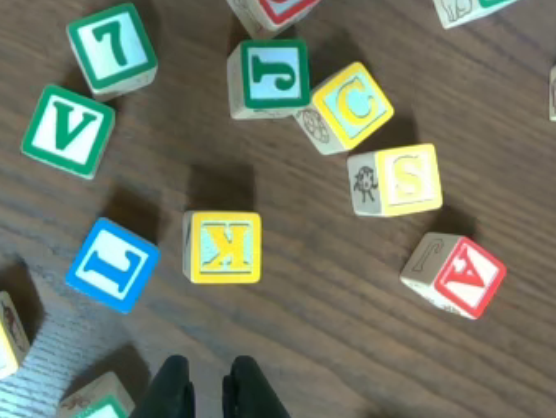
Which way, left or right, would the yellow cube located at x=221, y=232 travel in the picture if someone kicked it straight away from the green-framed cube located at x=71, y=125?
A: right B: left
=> A
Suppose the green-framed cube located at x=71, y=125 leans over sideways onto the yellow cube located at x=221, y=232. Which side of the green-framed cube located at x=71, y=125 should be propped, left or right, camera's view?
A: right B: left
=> A
